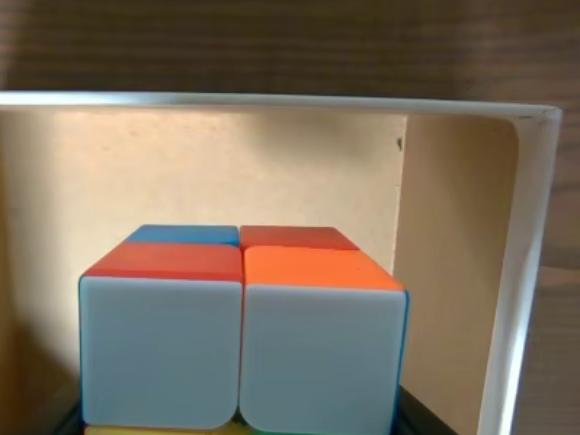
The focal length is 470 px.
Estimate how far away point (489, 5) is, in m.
0.19
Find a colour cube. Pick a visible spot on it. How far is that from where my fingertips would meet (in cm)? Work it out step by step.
Where the fingertips would meet: pixel (234, 408), depth: about 9.5 cm
Colour cube: pixel (244, 319), depth: about 7.2 cm
Ahead = object depth - fingertip depth = 7.2 - 9.5 = -2.3 cm
Right of the fingertips: about 0.2 cm
Down from the fingertips: about -2.2 cm
Straight-line distance = sqrt(ahead^2 + right^2 + down^2) = sqrt((-2.3)^2 + 0.2^2 + (-2.2)^2) = 3.2 cm
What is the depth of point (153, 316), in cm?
7.2
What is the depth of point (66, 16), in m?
0.20
